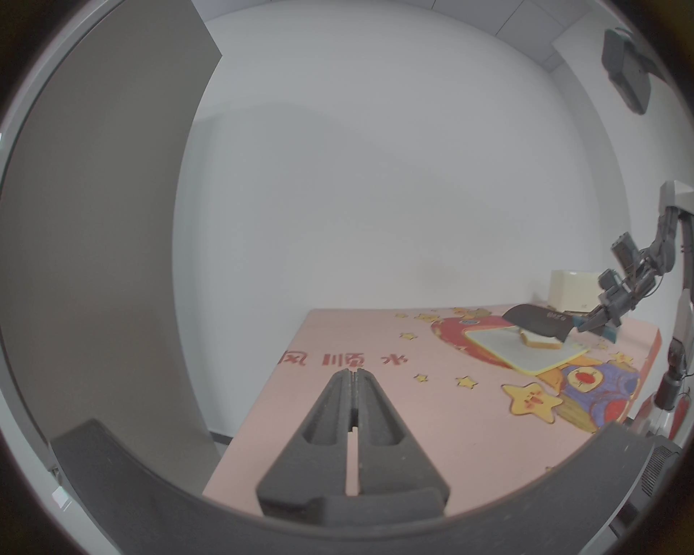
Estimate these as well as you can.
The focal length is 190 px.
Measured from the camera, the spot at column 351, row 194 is 0.475 meters away.
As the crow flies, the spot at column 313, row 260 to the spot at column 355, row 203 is 0.184 meters.
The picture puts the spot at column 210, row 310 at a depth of 0.467 meters.
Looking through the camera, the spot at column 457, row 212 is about 0.487 meters away.
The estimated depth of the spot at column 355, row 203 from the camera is 0.479 meters.
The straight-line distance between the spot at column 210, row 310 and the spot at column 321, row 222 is 0.401 meters.
